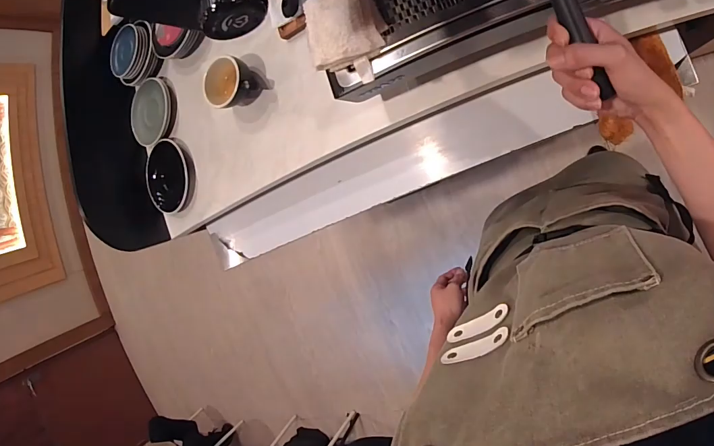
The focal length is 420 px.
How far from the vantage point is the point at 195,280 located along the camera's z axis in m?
2.174

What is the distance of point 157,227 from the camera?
88.4 cm

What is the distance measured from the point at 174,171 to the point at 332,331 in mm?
1183

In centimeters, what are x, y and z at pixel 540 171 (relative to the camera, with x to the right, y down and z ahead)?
(61.9, -17.5, 130.4)

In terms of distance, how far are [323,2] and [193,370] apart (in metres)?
2.497

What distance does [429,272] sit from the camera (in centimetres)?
155.1

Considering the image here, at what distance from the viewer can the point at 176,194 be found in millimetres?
804

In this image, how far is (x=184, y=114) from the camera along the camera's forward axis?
78.7 centimetres

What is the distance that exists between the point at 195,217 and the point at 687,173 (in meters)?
0.829

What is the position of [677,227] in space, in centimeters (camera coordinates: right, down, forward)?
(36.2, 0.9, 37.2)

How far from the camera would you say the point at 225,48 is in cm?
71.1

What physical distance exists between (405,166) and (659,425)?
58.1 cm

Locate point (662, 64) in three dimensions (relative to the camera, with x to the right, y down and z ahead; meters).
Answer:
(0.432, -0.239, 0.453)

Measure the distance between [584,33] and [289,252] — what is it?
64.11 inches

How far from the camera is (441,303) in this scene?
693 mm

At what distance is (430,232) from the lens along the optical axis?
1.524m

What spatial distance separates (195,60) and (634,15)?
77.3 centimetres

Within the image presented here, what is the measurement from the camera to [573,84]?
0.325m
